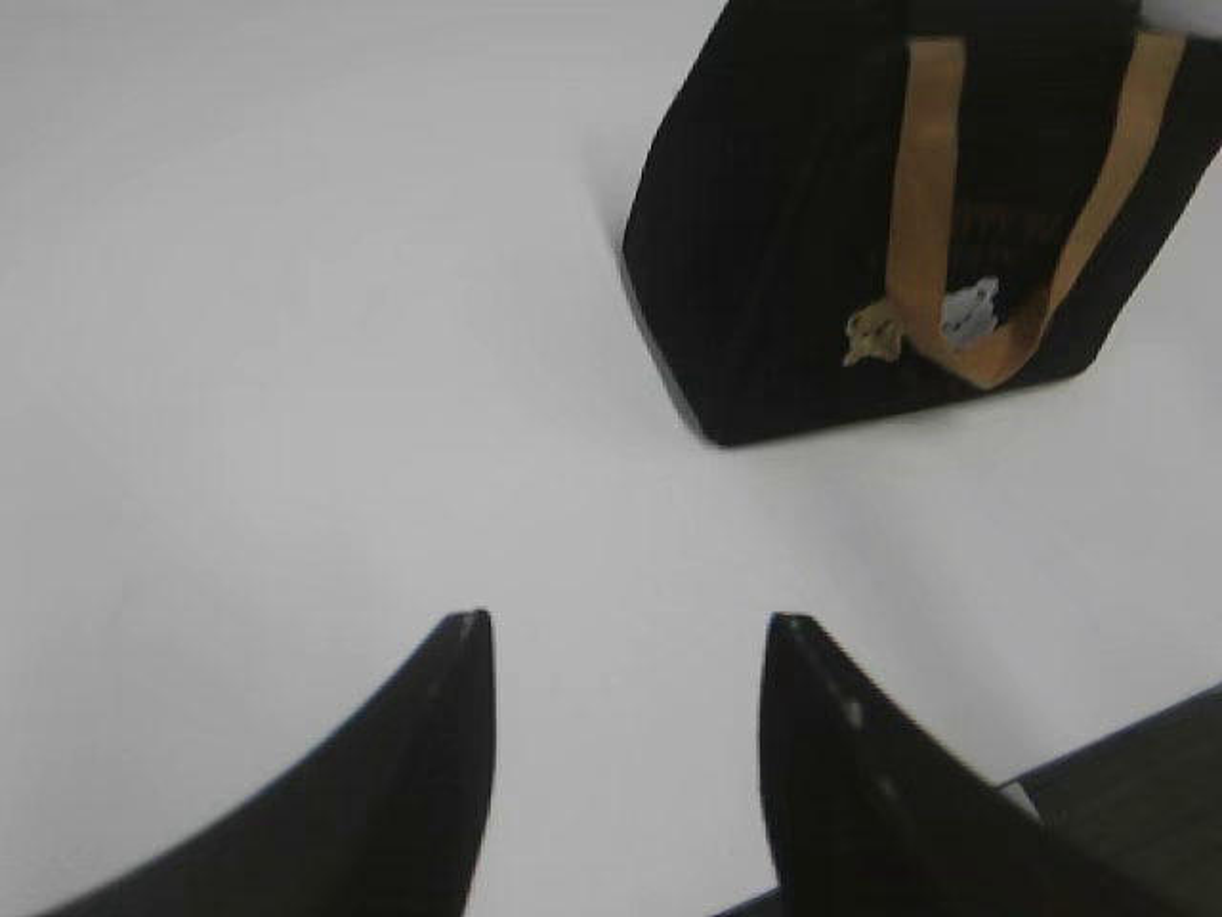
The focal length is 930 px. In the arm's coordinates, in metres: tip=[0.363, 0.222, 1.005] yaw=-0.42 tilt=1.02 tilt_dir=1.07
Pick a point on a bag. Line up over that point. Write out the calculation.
Bag: pixel (804, 228)
Spot straight below the gripper: below the image
Error right in the image ≈ 0.064 m
Error up in the image ≈ 0.180 m
Image right, in the arm's axes = (cos(yaw), sin(yaw)) = (cos(-0.42), sin(-0.42)) = (0.913, -0.408)
Image up, in the arm's axes = (-sin(yaw), cos(yaw)) = (0.408, 0.913)
Move = error right * image right + error up * image up = 0.064 * (0.913, -0.408) + 0.180 * (0.408, 0.913) = (0.132, 0.138) m
Goal = tip + move = (0.363, 0.222) + (0.132, 0.138) = (0.495, 0.360) m
Length of the move = sqrt(0.132^2 + 0.138^2) = 0.191 m
Lined up to begin with (within 0.02 m)? 0.191 >= 0.02, so no
